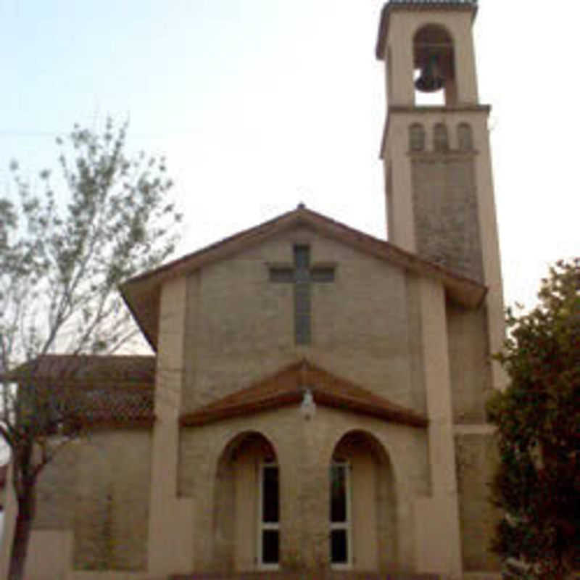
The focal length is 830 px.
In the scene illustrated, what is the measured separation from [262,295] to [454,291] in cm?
463

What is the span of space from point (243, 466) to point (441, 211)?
30.3 feet

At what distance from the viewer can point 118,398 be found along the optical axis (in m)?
18.7

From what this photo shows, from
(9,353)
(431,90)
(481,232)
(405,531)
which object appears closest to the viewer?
(9,353)

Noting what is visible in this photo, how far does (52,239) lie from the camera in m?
13.8

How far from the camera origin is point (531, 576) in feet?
46.2

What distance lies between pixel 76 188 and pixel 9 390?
3.59 meters

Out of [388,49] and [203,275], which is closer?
[203,275]

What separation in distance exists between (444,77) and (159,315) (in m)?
12.6

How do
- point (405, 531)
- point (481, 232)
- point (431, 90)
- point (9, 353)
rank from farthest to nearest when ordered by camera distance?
point (431, 90) → point (481, 232) → point (405, 531) → point (9, 353)

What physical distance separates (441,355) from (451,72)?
11.4 metres

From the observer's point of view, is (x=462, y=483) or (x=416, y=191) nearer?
(x=462, y=483)

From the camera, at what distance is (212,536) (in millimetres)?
17156

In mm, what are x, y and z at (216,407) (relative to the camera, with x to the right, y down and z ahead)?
(-1578, 2510, 17828)

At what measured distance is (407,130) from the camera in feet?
78.8

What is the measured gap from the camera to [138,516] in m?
17.6

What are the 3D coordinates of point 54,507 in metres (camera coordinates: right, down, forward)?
(-5.13, 4.73, 18.12)

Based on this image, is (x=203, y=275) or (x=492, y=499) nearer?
(x=492, y=499)

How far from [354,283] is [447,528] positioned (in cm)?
590

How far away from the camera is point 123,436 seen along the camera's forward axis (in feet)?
59.9

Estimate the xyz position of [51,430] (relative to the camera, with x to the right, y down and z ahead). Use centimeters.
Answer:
(-388, 228, 1352)

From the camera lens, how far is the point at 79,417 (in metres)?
16.0

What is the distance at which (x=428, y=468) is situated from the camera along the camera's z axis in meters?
17.9
